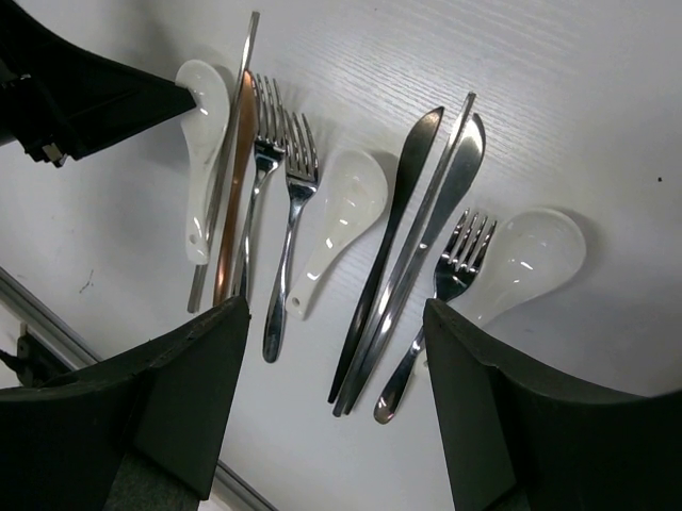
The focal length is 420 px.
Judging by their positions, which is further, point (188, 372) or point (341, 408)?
point (341, 408)

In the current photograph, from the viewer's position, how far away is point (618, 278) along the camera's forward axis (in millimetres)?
209

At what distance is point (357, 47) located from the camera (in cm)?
24.2

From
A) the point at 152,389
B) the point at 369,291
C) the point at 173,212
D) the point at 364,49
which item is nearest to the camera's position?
the point at 152,389

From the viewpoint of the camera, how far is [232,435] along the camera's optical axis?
368 millimetres

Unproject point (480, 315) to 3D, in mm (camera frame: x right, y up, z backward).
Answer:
(76, -37, -243)

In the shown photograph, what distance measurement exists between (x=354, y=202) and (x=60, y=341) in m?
0.404

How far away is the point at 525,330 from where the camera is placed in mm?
235

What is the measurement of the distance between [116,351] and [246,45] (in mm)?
325

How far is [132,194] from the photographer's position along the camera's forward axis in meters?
0.355

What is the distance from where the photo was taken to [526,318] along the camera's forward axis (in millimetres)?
234

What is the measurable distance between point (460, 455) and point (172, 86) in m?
0.285

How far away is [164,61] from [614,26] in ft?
0.941

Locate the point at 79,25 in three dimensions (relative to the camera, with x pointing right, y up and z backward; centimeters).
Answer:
(-22.1, 18.6, -33.8)

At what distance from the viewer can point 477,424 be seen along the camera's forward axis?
8.3 cm

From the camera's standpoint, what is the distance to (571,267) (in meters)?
0.201

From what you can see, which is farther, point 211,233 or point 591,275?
point 211,233

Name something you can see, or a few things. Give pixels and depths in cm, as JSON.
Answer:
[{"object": "thin silver metal rod", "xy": [232, 127], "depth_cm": 29.2}, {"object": "slender dark knife", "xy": [400, 213], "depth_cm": 25.2}, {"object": "silver knife", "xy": [454, 192], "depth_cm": 23.5}, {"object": "flat copper-brown blade", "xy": [236, 182], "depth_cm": 30.1}]
